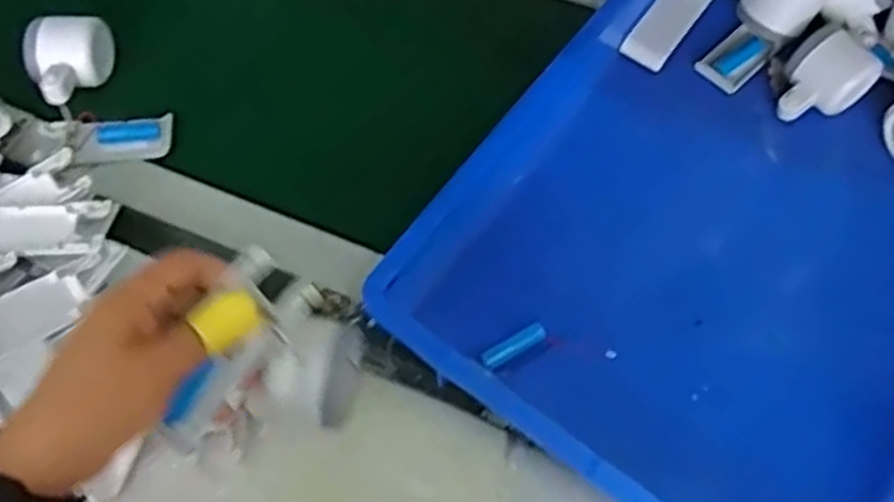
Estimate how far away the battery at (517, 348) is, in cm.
60.1
